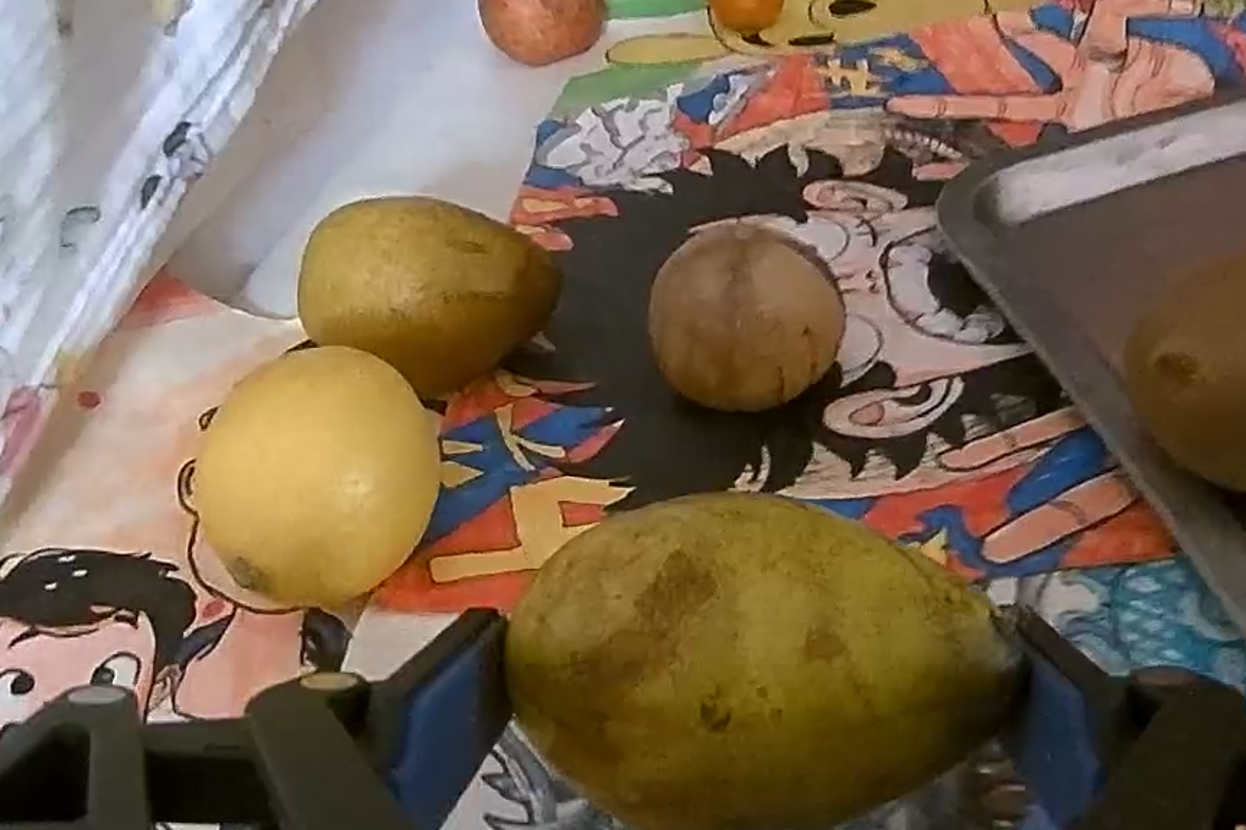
**Were the photo reflected across its vertical midline, where would the yellow fruit near 322,452 end up, right or left?**
Right.

**If the frame were rotated by one half-turn, where would the brown fruit near 748,315 sit relative to the yellow fruit near 322,452, left or right?**
Left.

**Suppose the photo is turned upside down. Does the brown fruit near 748,315 end up nearer the top than the yellow fruit near 322,452?**
No.

